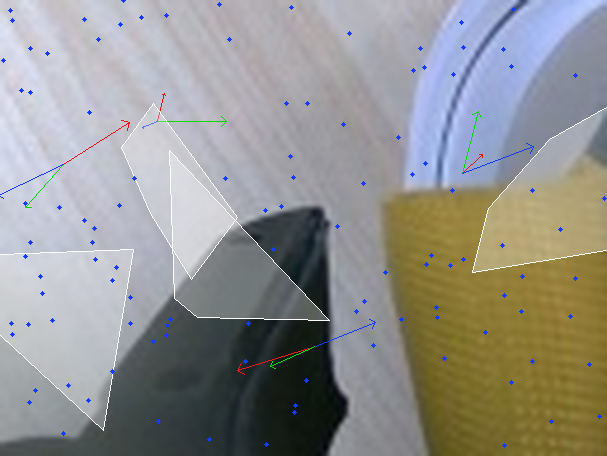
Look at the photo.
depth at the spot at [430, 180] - 16.8 cm.
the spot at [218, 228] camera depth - 18.4 cm.
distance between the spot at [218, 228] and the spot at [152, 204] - 1.2 cm.
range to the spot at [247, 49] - 17.8 cm.
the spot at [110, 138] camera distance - 18.6 cm.
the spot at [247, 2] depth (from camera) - 17.7 cm.
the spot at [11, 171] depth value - 19.2 cm.
